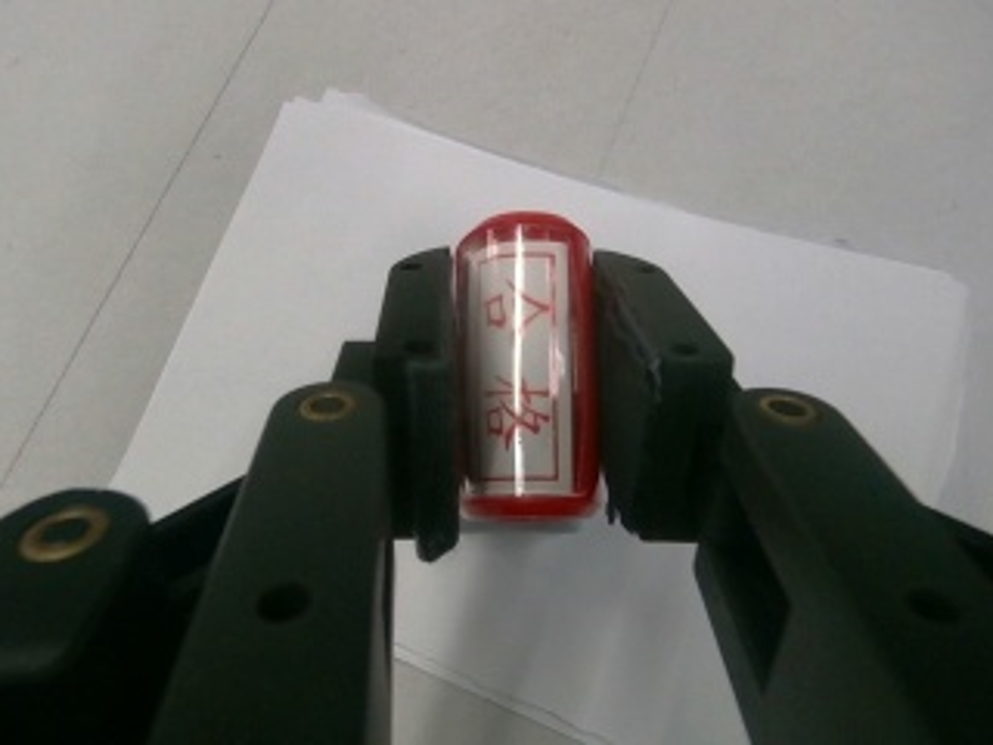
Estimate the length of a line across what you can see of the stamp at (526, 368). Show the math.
Actual size ≈ 4.7 cm
Endpoints: (522, 212), (530, 519)
Size in pixels = sqrt((530 - 522)^2 + (519 - 212)^2) = 307 px
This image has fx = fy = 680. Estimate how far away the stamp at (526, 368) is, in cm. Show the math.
Depth = focal length * actual size / size in pixels = 680 * 4.7 / 307 = 10.4 cm
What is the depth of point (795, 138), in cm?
15.1
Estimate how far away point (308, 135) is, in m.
0.156
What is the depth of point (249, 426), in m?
0.140
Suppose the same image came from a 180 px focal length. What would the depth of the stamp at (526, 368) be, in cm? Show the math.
Depth = focal length * actual size / size in pixels = 180 * 4.7 / 307 = 2.8 cm
